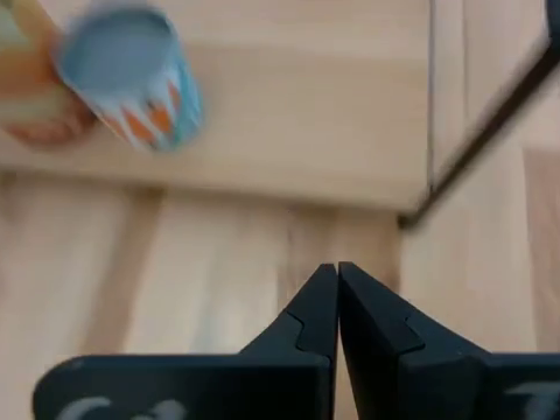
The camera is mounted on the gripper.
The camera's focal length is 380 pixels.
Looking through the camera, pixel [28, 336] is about 27 centimeters away.
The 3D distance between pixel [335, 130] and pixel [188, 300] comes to 15 centimeters.
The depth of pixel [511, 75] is 30 centimeters.
